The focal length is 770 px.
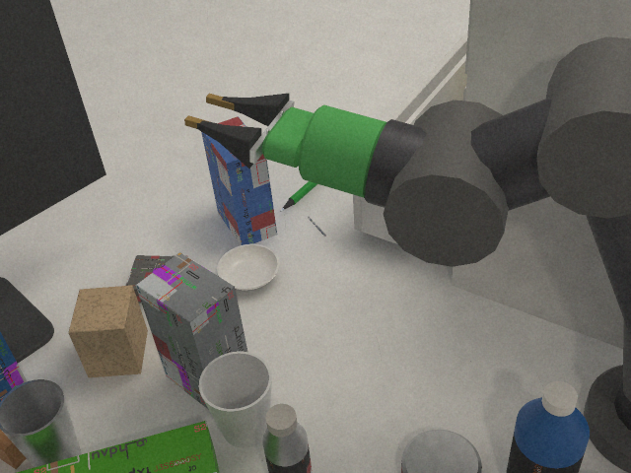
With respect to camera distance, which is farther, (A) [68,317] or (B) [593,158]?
(A) [68,317]

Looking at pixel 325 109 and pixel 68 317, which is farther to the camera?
pixel 68 317

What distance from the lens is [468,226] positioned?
25.27 inches

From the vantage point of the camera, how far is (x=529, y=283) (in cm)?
96.6

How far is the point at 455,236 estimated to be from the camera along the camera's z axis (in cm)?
65.4

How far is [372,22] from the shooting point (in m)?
1.615

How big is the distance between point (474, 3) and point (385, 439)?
487 millimetres

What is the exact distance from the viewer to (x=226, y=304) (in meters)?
0.841

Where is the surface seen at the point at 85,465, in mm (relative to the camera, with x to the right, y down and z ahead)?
(-244, 243, 811)

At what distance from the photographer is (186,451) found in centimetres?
81.5

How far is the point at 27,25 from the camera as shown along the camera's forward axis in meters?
0.886

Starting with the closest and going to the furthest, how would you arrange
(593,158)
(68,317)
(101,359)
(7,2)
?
(593,158), (7,2), (101,359), (68,317)

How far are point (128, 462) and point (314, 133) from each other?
406mm

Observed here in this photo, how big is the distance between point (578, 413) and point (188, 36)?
1194 millimetres

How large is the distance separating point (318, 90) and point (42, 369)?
0.725 metres

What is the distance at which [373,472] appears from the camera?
0.851 metres

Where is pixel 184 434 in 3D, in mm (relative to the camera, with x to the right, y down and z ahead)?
(-142, 215, 831)

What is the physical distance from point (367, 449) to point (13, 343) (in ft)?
1.610

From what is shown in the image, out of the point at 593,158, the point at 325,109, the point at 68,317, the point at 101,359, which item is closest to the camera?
the point at 593,158

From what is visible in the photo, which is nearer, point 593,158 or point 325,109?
point 593,158

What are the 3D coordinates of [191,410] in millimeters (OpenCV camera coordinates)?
(-150, 211, 928)

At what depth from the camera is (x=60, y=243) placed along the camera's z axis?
1167 mm

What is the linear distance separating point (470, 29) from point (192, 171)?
619 mm
